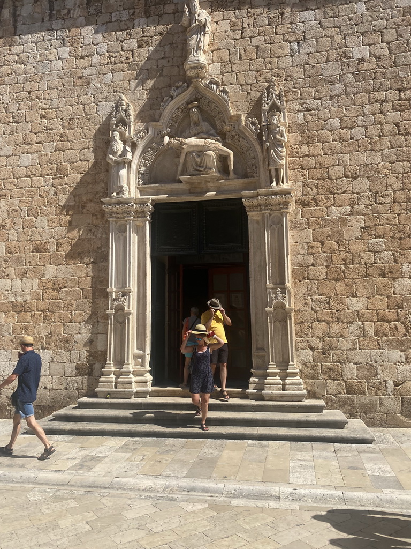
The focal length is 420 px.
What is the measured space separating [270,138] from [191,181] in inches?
59.9

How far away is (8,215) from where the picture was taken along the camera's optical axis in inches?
317

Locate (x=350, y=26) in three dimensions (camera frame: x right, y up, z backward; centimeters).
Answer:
(245, 421, -717)

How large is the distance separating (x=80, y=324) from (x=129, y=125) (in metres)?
3.67

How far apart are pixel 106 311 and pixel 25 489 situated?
3.42m

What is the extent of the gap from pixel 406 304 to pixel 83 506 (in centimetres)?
525

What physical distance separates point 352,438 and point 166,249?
4.25 m

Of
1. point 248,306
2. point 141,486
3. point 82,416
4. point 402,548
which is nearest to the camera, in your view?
point 402,548

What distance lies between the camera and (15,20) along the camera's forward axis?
8.52m

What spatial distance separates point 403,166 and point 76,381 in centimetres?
652

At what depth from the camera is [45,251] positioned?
778 cm

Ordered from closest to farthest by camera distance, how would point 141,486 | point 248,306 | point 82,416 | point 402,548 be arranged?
1. point 402,548
2. point 141,486
3. point 82,416
4. point 248,306

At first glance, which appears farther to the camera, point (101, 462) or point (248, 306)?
point (248, 306)

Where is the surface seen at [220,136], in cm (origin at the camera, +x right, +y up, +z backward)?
(27, 246, -756)

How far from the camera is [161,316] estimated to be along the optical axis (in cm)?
805

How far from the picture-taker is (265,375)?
674 cm

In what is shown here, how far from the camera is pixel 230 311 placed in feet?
29.4

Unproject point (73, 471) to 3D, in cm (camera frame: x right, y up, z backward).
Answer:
(-148, -220, -473)

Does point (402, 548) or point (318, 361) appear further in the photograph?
point (318, 361)

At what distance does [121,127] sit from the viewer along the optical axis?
7.61 metres

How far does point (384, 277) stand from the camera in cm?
662

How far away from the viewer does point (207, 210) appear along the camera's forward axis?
762cm

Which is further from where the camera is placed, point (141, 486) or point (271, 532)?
point (141, 486)
